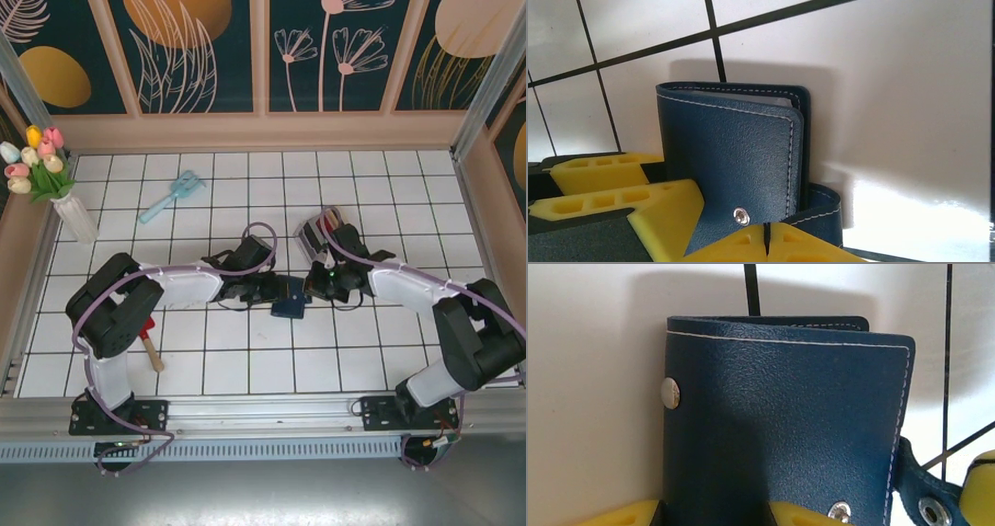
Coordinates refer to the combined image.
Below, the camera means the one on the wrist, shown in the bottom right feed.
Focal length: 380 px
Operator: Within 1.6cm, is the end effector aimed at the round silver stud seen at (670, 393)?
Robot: No
